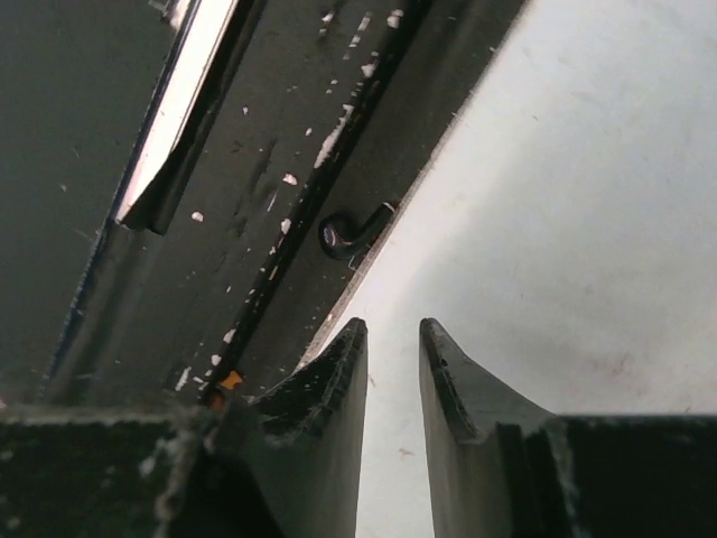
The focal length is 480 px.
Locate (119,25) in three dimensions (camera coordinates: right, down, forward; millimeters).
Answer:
(-78, -80, 163)

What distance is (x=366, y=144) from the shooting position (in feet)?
0.584

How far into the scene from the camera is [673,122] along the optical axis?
0.156m

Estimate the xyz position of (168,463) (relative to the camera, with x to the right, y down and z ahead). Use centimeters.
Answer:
(-1.4, 1.4, 3.6)

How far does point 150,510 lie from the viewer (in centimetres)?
3.4

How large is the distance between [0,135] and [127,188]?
0.156 ft

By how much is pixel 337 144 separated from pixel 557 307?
0.341 ft

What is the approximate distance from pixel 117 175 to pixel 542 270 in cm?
16.1

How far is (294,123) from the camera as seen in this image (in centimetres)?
17.0

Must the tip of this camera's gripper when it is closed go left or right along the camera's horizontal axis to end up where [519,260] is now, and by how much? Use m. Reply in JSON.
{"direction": "right", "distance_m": 0.051}

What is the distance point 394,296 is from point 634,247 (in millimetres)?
92

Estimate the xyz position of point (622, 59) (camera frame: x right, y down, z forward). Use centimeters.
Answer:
(8.7, -6.9, 15.2)

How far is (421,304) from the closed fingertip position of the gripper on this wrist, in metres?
0.043

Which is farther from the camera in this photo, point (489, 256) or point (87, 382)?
point (87, 382)

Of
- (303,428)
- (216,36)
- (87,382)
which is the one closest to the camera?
(303,428)

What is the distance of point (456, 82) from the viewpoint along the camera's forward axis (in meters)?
0.164

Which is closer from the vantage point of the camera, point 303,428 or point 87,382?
point 303,428

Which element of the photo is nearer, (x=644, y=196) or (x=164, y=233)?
(x=644, y=196)

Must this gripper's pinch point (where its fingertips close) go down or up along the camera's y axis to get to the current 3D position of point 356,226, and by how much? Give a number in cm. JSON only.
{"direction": "up", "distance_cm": 3.4}

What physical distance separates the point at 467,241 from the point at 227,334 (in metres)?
0.103

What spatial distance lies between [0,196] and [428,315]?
0.549 ft

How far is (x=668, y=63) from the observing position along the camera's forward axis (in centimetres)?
15.1

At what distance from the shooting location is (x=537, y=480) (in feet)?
0.142

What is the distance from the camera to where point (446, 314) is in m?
0.189

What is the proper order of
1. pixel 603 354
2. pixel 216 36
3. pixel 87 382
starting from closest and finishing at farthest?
1. pixel 216 36
2. pixel 603 354
3. pixel 87 382

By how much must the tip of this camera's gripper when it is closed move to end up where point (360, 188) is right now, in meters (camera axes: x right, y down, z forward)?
(-0.009, -0.049, 0.036)

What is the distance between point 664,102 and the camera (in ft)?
0.508
